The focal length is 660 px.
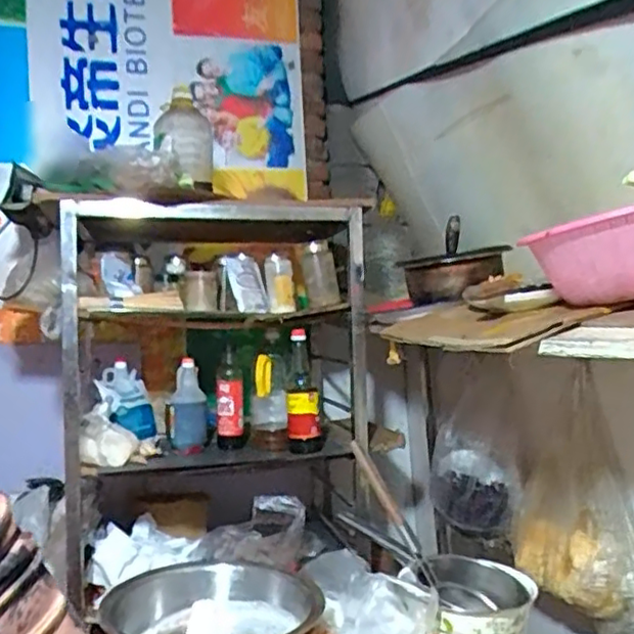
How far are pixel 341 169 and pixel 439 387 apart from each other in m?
0.85

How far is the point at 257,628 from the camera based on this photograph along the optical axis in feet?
3.42

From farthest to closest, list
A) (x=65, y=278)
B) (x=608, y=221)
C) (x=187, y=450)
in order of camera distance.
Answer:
(x=187, y=450) → (x=65, y=278) → (x=608, y=221)

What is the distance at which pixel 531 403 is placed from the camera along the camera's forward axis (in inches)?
54.82

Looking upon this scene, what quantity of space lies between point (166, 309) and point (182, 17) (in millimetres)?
1043

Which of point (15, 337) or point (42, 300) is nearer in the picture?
point (42, 300)

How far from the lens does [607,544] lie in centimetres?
115.4

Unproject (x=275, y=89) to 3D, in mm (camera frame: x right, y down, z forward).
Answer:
(-126, -690, 2011)

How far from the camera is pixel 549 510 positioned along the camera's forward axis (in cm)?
128.6

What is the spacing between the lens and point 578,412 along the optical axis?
1253mm

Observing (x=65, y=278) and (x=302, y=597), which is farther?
(x=65, y=278)

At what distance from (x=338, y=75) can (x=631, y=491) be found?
57.11 inches

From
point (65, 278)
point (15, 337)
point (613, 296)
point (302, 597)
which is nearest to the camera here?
point (613, 296)

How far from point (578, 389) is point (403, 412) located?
0.82 m

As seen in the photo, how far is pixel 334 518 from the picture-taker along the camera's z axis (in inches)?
66.80

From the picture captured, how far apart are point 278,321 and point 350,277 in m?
0.20

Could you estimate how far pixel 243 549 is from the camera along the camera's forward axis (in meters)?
1.50

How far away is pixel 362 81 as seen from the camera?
1904 millimetres

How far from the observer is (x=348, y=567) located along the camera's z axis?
1050mm

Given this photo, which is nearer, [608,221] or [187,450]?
[608,221]

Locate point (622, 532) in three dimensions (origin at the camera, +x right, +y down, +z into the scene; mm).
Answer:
(528, 372, 1147)

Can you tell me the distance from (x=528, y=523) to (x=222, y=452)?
0.69 metres

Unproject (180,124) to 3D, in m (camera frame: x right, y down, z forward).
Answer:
(-0.302, -0.427, 1.468)
